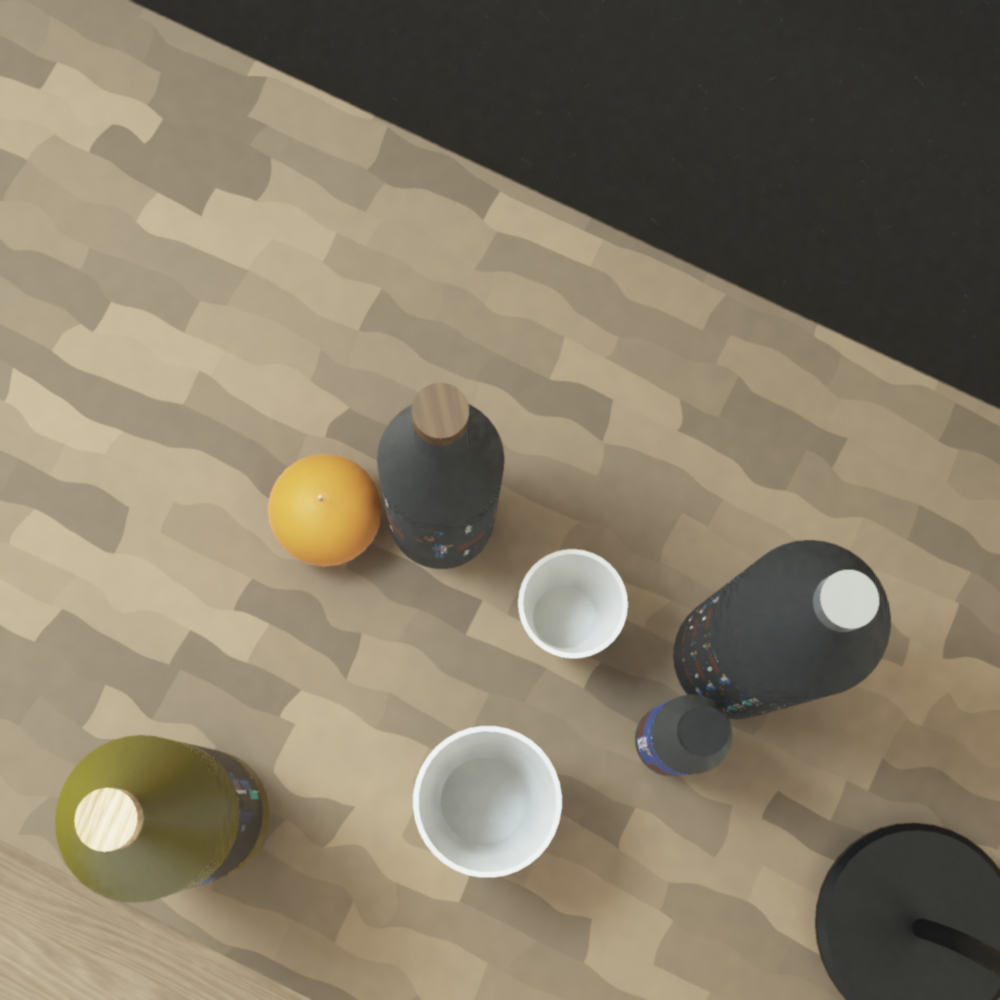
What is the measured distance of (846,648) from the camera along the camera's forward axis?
0.805 metres

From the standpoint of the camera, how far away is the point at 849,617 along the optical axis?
2.526 feet

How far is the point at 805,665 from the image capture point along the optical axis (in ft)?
2.686

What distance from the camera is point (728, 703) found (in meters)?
0.984

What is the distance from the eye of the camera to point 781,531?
1.095 metres

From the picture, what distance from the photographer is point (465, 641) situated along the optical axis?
107.2cm

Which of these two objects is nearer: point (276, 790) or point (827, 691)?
point (827, 691)

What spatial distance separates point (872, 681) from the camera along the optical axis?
1.077 meters

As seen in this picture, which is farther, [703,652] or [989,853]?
[989,853]

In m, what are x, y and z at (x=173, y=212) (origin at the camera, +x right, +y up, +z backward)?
(-0.242, 0.213, -1.126)

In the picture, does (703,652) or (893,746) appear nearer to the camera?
(703,652)

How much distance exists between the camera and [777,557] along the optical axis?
0.844 metres

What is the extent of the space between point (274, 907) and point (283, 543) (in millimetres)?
247

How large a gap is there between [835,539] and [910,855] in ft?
0.738

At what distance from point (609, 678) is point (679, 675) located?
0.049m

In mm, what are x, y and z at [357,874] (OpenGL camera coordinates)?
(-97, -256, -1038)

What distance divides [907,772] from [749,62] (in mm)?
574
